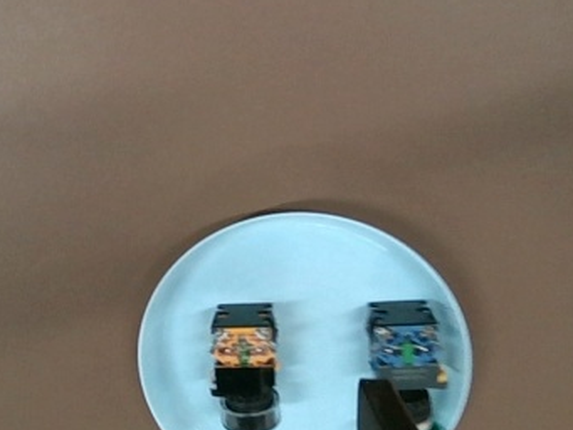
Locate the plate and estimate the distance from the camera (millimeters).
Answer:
[306,267], 370 millimeters

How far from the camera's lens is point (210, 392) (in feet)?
1.198

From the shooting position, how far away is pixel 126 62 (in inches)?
13.17

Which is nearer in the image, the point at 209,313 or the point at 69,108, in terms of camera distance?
the point at 69,108

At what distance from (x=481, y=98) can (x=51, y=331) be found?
278 mm

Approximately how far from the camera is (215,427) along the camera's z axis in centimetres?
40.3

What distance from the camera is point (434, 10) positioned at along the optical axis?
12.89 inches

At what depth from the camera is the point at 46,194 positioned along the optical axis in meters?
0.359

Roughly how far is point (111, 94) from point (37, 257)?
109 millimetres

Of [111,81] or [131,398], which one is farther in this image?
[131,398]

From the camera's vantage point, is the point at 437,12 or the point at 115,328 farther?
the point at 115,328

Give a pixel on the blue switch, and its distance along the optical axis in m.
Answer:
(405, 345), 0.358 m

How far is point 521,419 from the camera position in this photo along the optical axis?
40.5 centimetres

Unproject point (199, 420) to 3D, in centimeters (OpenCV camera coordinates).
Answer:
(-5.3, 12.3, 40.1)

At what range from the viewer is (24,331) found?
15.28 inches

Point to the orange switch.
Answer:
[244, 363]

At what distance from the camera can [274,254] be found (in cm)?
36.7

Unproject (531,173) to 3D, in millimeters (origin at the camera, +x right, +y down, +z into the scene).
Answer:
(127, -22, 356)

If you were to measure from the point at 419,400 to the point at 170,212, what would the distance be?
167mm

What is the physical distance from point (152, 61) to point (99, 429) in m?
0.232
